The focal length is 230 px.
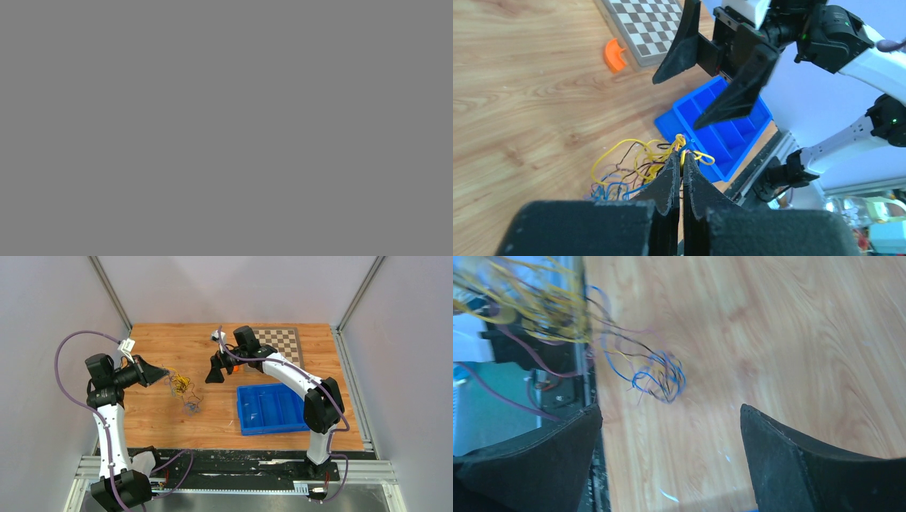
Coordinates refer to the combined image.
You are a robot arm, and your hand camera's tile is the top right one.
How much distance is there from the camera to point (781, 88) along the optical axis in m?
0.912

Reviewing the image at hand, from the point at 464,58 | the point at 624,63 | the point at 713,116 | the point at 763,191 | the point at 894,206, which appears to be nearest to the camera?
the point at 713,116

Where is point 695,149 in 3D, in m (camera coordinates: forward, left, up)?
(0.484, -0.025, -0.041)

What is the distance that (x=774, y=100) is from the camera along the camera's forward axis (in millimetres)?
947

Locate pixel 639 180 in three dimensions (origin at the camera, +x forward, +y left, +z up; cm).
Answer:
(45.5, 8.7, -10.0)

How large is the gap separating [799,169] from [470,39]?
732 millimetres

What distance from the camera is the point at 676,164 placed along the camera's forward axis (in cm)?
11.8

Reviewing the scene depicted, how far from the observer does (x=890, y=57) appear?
12.46 inches

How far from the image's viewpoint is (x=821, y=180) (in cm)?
95.0

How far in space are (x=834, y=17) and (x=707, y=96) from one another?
0.352 m

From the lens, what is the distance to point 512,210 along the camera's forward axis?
0.318 metres

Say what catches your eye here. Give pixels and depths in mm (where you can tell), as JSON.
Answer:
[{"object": "checkerboard", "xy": [648, 19], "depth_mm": 610}, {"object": "cables", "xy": [632, 167]}, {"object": "blue bin", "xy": [720, 160]}]

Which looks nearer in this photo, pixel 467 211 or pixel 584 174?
pixel 467 211

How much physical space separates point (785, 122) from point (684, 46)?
0.772 metres

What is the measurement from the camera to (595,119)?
0.443 m

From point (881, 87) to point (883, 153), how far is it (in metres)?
0.594

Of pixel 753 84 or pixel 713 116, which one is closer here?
pixel 753 84

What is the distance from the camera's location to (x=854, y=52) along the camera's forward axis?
306 millimetres
